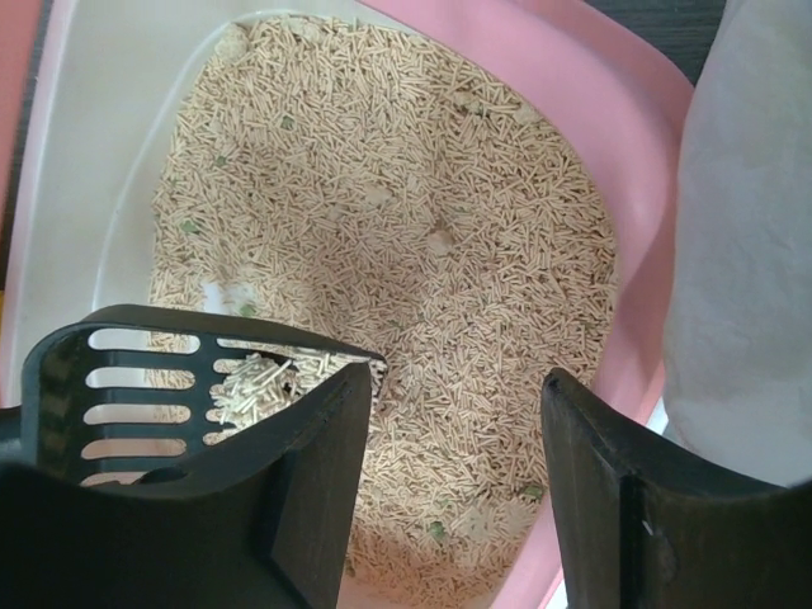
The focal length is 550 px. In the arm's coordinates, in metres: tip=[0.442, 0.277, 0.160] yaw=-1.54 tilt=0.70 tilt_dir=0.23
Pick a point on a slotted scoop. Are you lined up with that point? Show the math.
Slotted scoop: at (38, 432)
Spot straight below the gripper: (497, 300)
Offset right in the picture ≈ -0.132 m
Offset up in the picture ≈ -0.025 m
Picture right, in the arm's axes = (cos(yaw), sin(yaw)) = (cos(-1.54), sin(-1.54)) = (0.031, -1.000)
Picture up, in the arm's axes = (-sin(yaw), cos(yaw)) = (1.000, 0.031)
Move = offset right × picture right + offset up × picture up = -0.132 × (0.031, -1.000) + (-0.025) × (1.000, 0.031) = (-0.029, 0.131) m
Goal = tip + move = (0.442, 0.277) + (-0.029, 0.131) = (0.413, 0.408) m
Length of the move = √((-0.029)² + 0.131²) = 0.134 m
Lined up (within 0.02 m)? 0.134 ≥ 0.02, so no
